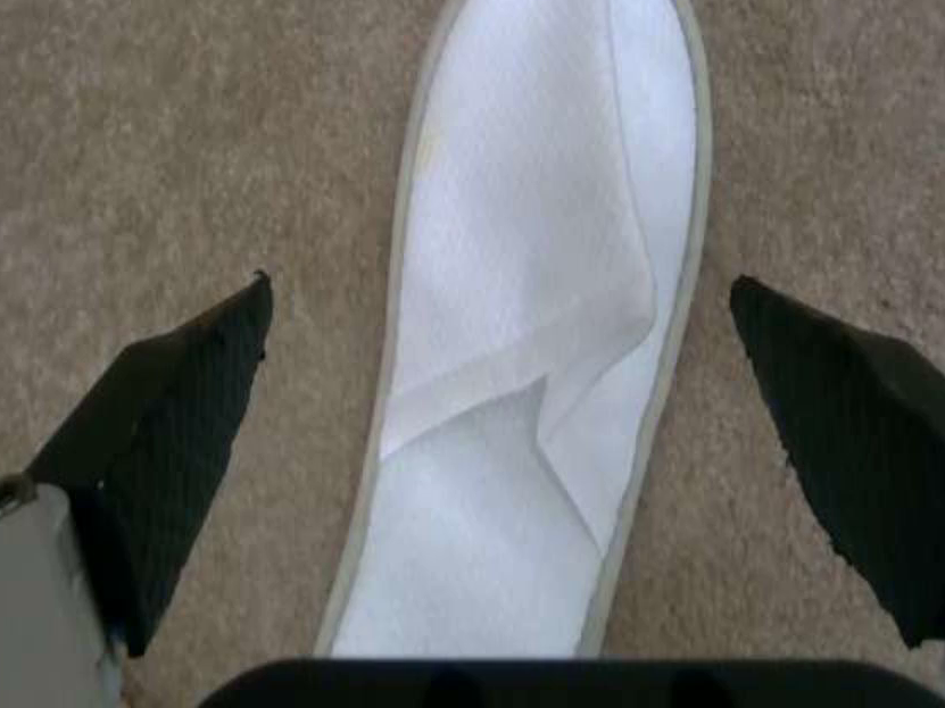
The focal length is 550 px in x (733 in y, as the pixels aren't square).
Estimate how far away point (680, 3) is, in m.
0.202
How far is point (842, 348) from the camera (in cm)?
9.1
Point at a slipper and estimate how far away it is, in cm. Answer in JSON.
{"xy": [549, 289], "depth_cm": 17.7}
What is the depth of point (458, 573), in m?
0.185
